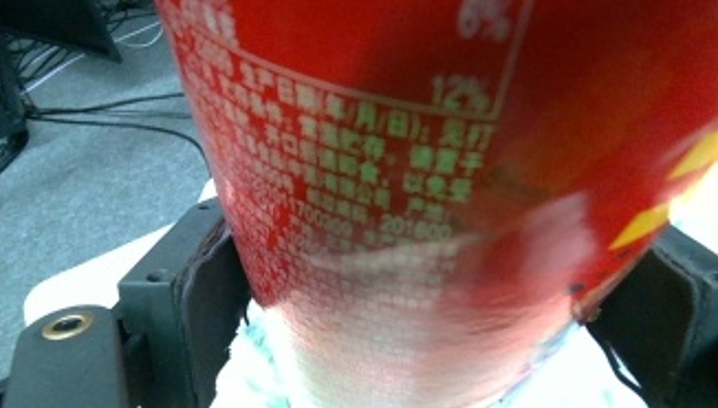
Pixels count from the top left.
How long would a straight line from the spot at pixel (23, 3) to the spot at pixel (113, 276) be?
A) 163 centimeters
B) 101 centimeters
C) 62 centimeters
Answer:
A) 163 centimeters
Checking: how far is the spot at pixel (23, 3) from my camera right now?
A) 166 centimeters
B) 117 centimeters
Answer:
A) 166 centimeters
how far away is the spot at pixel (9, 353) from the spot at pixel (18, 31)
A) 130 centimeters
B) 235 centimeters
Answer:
A) 130 centimeters
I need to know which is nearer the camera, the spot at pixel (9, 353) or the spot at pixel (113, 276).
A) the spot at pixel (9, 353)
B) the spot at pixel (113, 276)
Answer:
B) the spot at pixel (113, 276)
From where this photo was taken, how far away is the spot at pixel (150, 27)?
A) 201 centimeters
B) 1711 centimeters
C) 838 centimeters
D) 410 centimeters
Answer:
A) 201 centimeters
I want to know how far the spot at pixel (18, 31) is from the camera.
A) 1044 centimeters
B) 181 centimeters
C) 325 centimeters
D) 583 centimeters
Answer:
B) 181 centimeters
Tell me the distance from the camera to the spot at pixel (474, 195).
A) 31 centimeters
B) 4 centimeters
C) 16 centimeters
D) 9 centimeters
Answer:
B) 4 centimeters
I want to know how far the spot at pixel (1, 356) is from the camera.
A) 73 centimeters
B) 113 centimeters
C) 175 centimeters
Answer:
B) 113 centimeters
